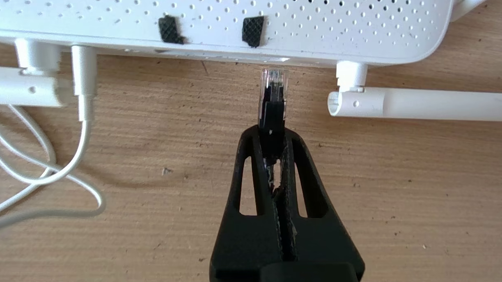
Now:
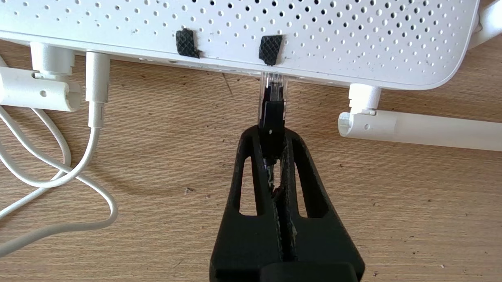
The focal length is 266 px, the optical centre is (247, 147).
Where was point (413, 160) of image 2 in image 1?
[392, 140]
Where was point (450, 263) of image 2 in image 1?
[431, 245]
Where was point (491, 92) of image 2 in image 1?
[469, 72]
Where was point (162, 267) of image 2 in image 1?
[140, 249]
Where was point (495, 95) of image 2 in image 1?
[472, 75]
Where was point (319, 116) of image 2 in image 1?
[296, 95]
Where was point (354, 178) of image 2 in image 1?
[333, 158]
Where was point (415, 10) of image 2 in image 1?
out of view
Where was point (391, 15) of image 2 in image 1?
out of view
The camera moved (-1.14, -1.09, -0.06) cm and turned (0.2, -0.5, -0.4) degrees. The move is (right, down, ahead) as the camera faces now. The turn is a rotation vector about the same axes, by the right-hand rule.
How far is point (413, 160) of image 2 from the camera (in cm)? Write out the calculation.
Same point in image 1: (392, 140)
Lens distortion: small
Corrected for the turn = (392, 140) rotated by (-0.2, 0.5, 0.4) degrees = (395, 142)
Disparity in x = 395 - 413 = -18 px
Pixels from centre = 395 - 247 = 148 px
Depth = (focal length · move right - pixels from centre · move ahead) / disparity = (266 · (-1.14) - 148 · (-0.06)) / (-18) = (-303.24 - (-8.88)) / (-18) = -294.36 / (-18) = 16.4 cm
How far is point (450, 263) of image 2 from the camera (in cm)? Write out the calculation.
Same point in image 1: (431, 245)
Lens distortion: small
Corrected for the turn = (431, 245) rotated by (-0.2, 0.5, 0.4) degrees = (434, 248)
Disparity in x = 434 - 450 = -16 px
Pixels from centre = 434 - 247 = 187 px
Depth = (focal length · move right - pixels from centre · move ahead) / disparity = (266 · (-1.14) - 187 · (-0.06)) / (-16) = (-303.24 - (-11.22)) / (-16) = -292.02 / (-16) = 18.3 cm
